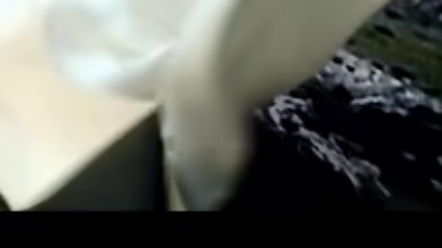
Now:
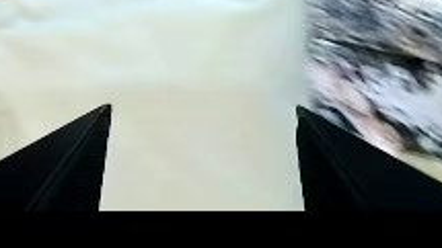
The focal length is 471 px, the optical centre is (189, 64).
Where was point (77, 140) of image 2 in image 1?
on the gripper
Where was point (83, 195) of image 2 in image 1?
on the gripper
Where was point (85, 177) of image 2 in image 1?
on the gripper
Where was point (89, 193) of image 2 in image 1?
on the gripper
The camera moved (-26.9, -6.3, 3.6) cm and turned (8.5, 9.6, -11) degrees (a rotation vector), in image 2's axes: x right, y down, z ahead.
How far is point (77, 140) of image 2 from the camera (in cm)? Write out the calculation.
Same point in image 1: it moves with the camera, so can't triangulate
Estimated depth ≈ 14.6 cm
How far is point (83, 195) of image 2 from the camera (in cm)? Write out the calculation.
Same point in image 1: it moves with the camera, so can't triangulate
Estimated depth ≈ 14.4 cm
